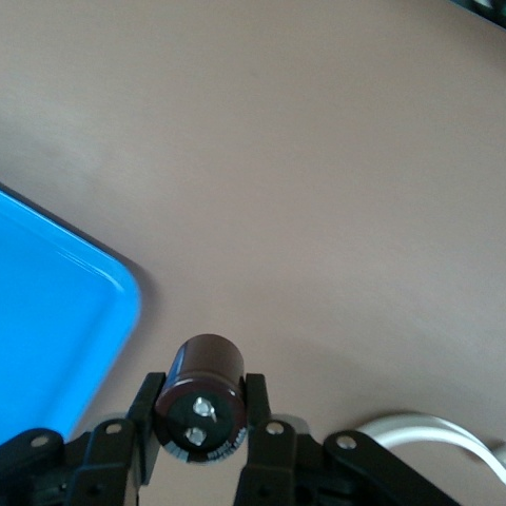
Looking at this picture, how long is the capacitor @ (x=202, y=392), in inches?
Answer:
roughly 1.9 in
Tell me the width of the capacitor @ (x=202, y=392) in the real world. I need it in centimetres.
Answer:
roughly 2.9 cm
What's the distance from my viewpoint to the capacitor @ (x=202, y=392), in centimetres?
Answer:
roughly 13.0 cm
